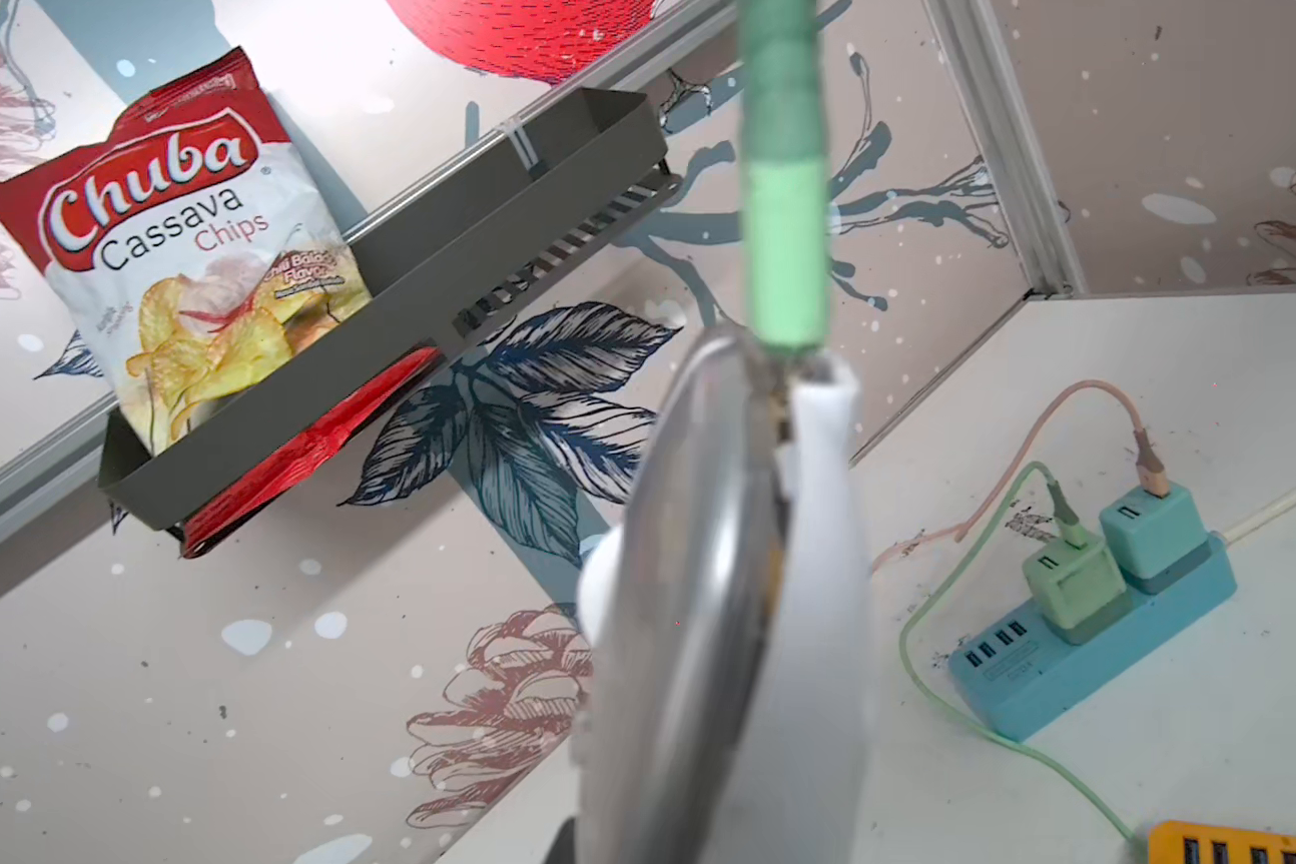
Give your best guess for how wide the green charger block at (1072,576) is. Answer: 4.5 centimeters
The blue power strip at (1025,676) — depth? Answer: 37.6 centimeters
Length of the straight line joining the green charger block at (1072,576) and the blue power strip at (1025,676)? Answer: 6.1 centimeters
